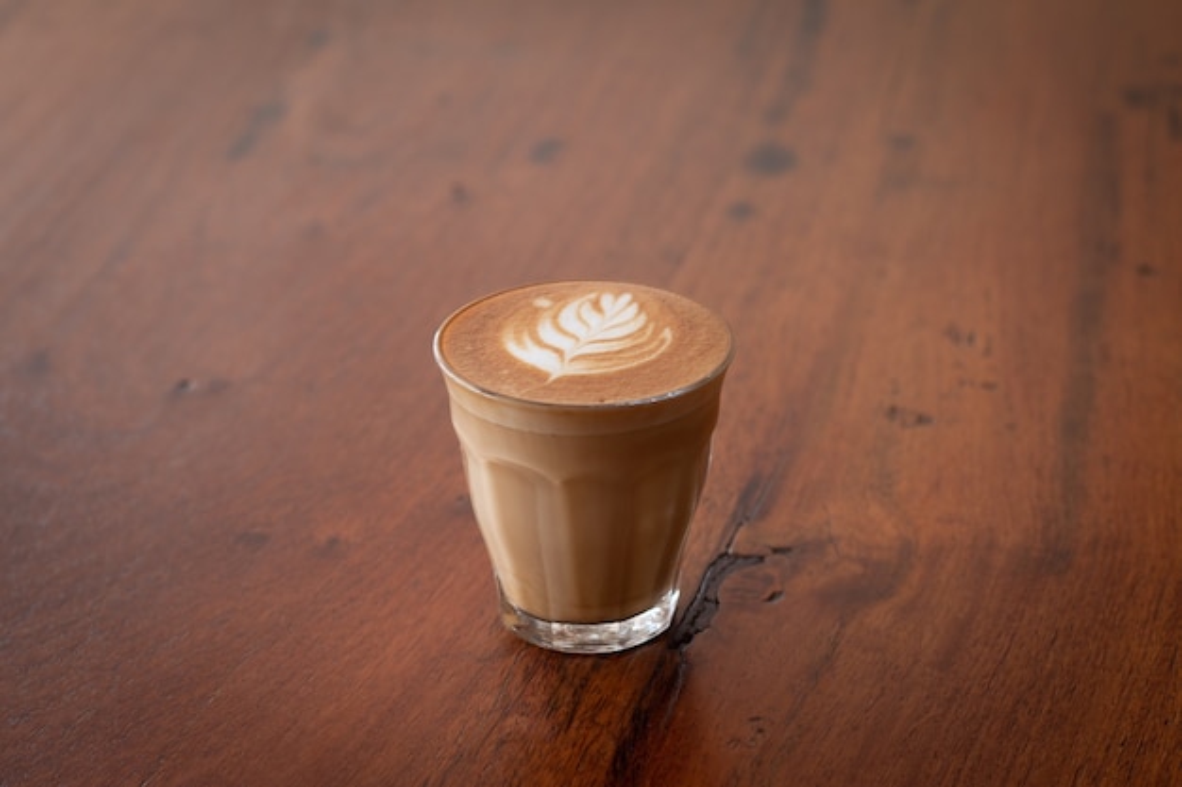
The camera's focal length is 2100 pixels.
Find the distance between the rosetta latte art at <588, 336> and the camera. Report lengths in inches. 23.8in
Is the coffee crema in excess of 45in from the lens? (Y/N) N
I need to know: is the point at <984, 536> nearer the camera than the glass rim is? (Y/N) N
